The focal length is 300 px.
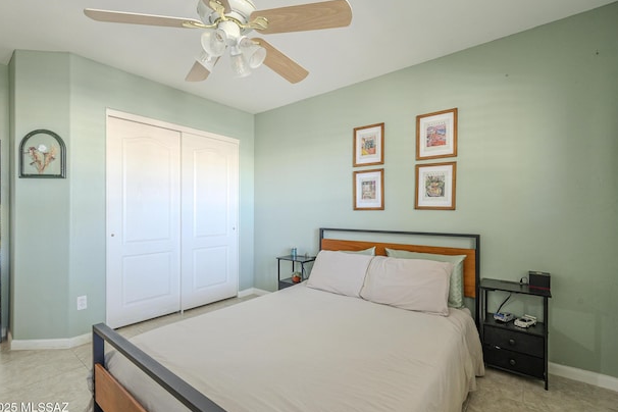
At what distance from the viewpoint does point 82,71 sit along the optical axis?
2773 mm

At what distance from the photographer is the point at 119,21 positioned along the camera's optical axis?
150cm

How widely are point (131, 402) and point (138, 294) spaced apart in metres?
2.21

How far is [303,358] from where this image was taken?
59.6 inches

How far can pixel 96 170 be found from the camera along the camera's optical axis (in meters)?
2.89

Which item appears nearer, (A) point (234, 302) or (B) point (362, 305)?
(B) point (362, 305)

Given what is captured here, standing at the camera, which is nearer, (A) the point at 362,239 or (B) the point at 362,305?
(B) the point at 362,305

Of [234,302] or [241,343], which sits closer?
[241,343]

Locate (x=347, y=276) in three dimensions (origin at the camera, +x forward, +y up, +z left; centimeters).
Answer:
(265, -63, -34)

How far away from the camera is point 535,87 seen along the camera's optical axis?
2.34 m

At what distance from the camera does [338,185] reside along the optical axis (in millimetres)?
3490

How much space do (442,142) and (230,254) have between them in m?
2.96

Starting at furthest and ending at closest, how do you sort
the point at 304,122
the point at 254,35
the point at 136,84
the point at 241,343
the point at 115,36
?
the point at 304,122
the point at 136,84
the point at 115,36
the point at 254,35
the point at 241,343

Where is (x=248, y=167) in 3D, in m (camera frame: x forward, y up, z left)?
(4.35, 0.56, 0.89)

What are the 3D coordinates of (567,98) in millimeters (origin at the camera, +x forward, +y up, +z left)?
(2224, 794, -1910)

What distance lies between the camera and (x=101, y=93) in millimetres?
2907

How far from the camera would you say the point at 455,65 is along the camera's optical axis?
8.81ft

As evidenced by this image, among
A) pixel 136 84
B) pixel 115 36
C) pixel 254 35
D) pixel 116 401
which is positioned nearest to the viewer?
pixel 116 401

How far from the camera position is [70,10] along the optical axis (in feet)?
7.00

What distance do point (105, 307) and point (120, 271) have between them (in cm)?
36

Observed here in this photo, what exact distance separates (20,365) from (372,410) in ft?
9.43

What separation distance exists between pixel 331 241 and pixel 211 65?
2.22m

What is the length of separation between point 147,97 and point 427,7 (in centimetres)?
286
